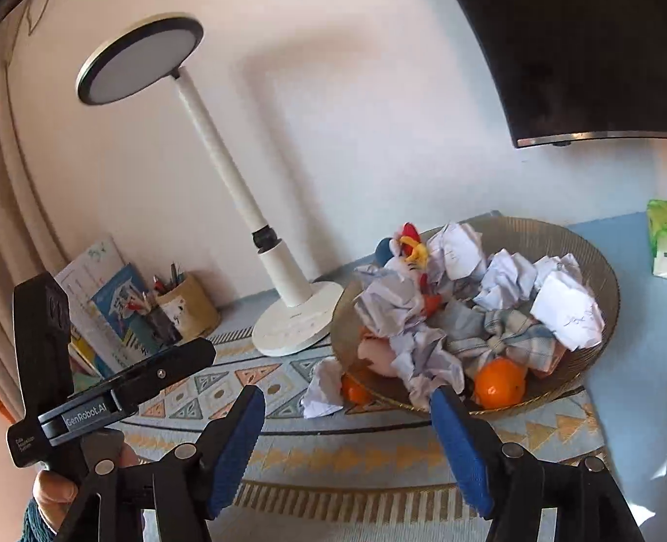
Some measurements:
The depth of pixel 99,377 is 0.506 meters.
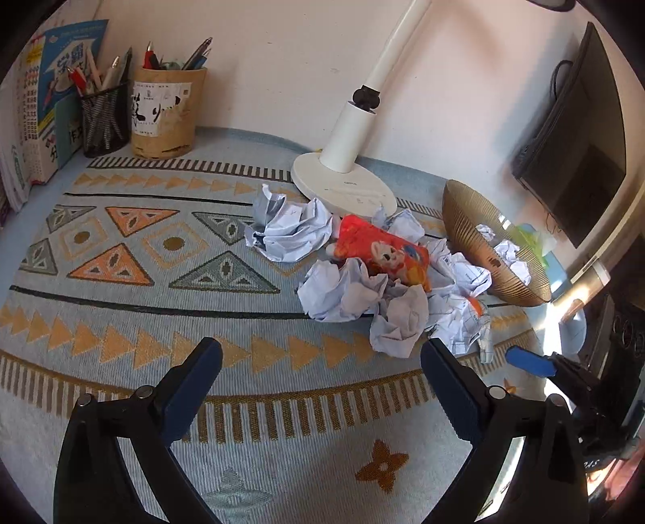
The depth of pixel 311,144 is 0.378 meters.
